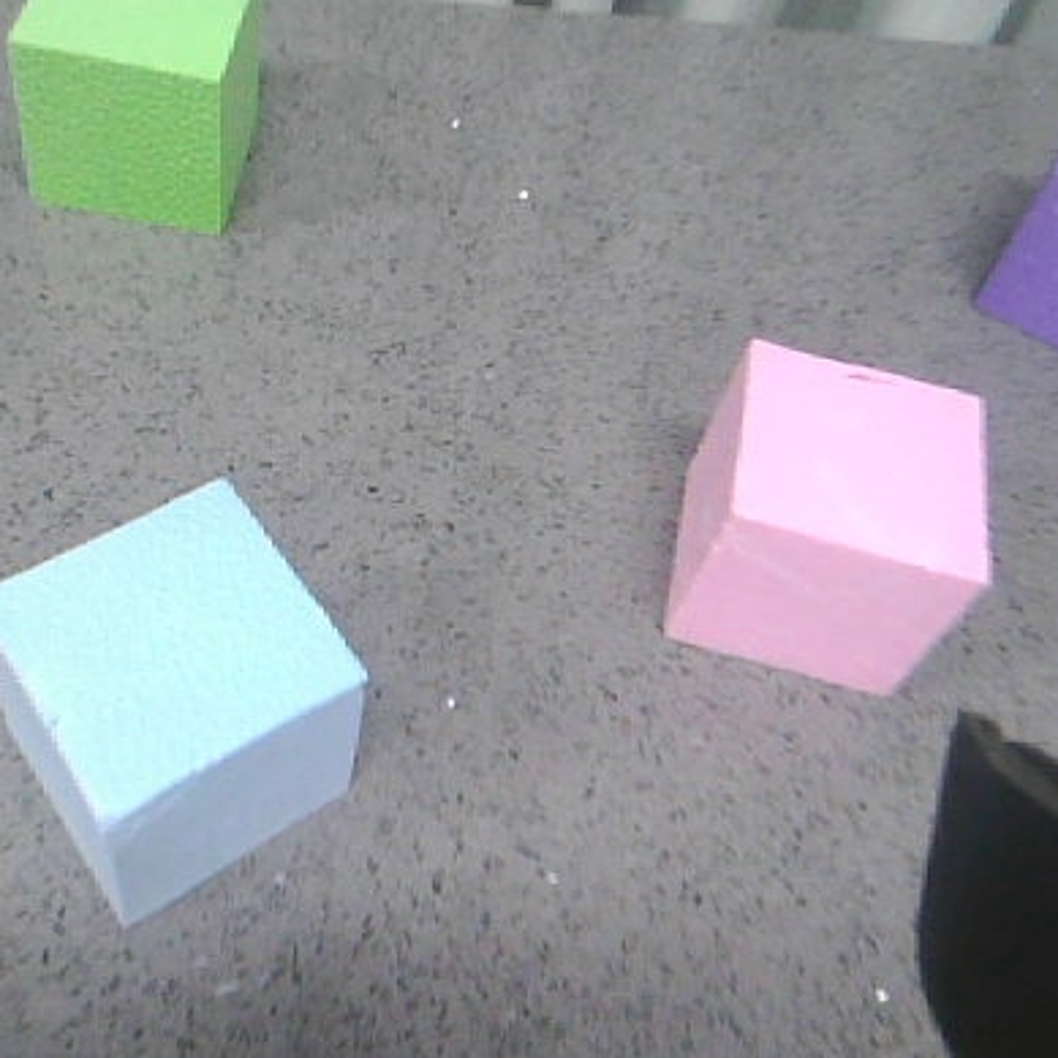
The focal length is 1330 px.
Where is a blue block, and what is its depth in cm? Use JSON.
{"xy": [180, 692], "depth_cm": 26.6}
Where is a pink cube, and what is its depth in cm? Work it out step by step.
Location: (833, 515)
Edge pixels: (802, 672), (877, 371)
Apparent size = √((877 − 802)² + (672 − 371)²) = 310 px
Physical size ≈ 8.1 cm
Distance = focal length × physical size ÷ apparent size = 1330 × 8.1 ÷ 310 = 34.8 cm
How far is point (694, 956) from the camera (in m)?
0.314
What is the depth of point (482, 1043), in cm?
29.5
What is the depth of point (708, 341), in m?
0.429
